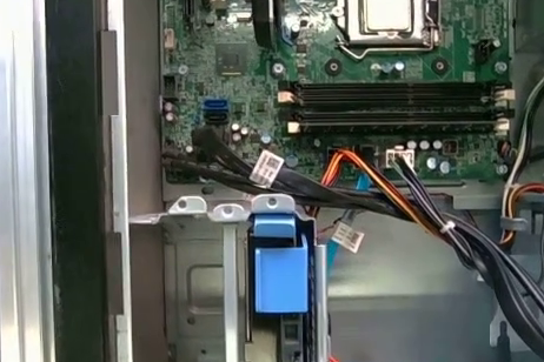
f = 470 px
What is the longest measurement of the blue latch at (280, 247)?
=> 4.0 cm
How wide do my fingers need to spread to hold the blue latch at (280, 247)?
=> 2.2 cm
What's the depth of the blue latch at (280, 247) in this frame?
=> 19.0 cm
